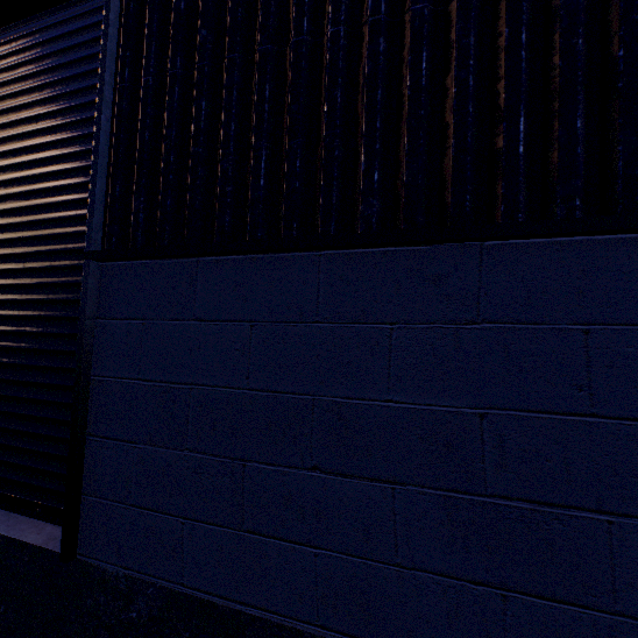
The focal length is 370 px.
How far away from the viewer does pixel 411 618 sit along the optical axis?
1.29m

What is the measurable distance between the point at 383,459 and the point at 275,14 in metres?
1.98

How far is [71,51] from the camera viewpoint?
244 cm

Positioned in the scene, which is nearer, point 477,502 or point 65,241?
point 477,502

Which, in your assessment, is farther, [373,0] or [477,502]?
[373,0]

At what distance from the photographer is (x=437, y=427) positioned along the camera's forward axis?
134 cm

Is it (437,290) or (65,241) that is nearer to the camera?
(437,290)

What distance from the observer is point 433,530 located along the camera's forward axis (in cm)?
130

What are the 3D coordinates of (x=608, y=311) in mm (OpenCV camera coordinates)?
(914, -18, 1238)

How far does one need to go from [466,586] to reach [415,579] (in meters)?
0.17

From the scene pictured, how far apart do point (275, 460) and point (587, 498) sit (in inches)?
42.1

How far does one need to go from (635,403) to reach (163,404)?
5.83 feet

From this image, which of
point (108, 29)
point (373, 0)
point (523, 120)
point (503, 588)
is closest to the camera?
point (503, 588)

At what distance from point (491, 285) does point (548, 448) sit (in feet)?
1.86

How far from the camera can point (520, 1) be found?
143 centimetres

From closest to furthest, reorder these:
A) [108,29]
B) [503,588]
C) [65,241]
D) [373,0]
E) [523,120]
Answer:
[503,588] < [523,120] < [373,0] < [108,29] < [65,241]

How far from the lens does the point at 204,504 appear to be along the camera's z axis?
157 centimetres

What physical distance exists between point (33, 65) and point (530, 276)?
3349mm

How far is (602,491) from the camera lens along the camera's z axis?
1181 mm

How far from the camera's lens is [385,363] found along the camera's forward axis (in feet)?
4.65

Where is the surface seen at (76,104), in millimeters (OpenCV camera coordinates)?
(-1559, -1365, 2377)

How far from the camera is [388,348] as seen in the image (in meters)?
1.42

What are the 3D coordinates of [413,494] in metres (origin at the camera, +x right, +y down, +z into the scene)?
(0.34, 0.64, 1.33)
